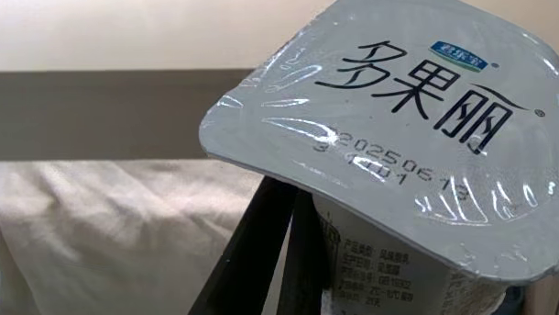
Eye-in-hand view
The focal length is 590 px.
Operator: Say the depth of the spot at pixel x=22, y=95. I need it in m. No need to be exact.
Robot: 0.54 metres
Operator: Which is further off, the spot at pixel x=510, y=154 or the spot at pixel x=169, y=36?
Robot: The spot at pixel x=169, y=36
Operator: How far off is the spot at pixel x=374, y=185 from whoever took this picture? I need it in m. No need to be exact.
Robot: 0.09 metres
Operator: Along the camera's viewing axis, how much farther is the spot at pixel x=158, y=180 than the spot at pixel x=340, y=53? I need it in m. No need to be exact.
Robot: 0.75 metres
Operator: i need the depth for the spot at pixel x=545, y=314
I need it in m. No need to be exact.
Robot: 0.68 metres
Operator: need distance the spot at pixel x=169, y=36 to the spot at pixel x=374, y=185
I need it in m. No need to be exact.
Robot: 0.47 metres
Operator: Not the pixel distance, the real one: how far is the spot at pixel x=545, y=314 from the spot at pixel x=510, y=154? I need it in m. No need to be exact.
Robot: 0.68 metres
